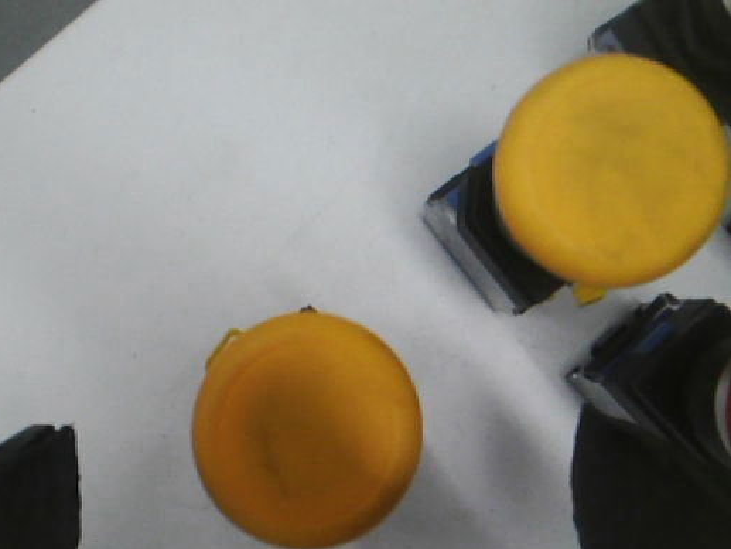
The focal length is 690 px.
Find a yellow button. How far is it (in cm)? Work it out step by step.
Location: (611, 166)
Endpoints: (528, 254), (694, 88)
Size in the image = √((694 − 528)² + (254 − 88)²) = 235 px
True size ≈ 3.8 cm
Depth = focal length × true size / size in the image = 690 × 3.8 / 235 = 11.2 cm
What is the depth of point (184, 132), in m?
0.191
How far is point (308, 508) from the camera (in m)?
0.112
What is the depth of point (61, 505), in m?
0.101
